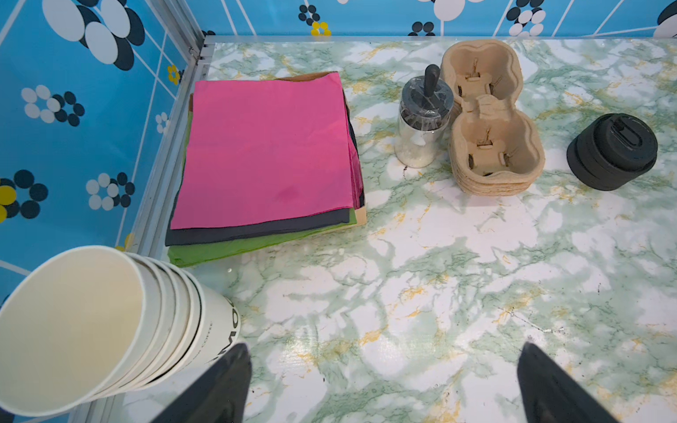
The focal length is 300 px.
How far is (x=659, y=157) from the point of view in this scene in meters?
0.383

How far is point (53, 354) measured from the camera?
239 mm

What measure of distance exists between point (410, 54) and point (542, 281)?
0.400 meters

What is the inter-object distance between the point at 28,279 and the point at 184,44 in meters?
0.481

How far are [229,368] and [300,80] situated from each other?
402 millimetres

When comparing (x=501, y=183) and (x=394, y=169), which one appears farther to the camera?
(x=394, y=169)

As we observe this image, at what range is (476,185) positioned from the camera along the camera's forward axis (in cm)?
33.5

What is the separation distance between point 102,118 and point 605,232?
2.247ft

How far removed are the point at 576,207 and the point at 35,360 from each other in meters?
0.551

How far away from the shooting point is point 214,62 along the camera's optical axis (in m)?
0.532

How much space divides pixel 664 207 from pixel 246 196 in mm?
568

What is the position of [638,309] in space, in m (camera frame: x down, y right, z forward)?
(0.115, 0.369, 0.323)

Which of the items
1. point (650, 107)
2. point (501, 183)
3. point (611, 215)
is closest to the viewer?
point (501, 183)

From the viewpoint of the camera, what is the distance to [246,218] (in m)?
0.357

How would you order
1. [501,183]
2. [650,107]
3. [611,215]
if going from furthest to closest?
[650,107] → [611,215] → [501,183]

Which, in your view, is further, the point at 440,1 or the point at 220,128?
the point at 440,1

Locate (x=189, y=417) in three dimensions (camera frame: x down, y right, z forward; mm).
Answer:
(43, -32, 76)

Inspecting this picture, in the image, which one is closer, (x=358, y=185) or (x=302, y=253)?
(x=358, y=185)

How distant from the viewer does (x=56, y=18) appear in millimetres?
370

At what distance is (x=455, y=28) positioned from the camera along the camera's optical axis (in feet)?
1.715

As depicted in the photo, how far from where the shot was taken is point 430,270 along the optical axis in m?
0.371

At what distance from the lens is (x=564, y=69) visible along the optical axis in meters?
0.457

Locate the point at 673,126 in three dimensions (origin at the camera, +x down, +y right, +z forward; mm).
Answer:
(-126, 544, 397)
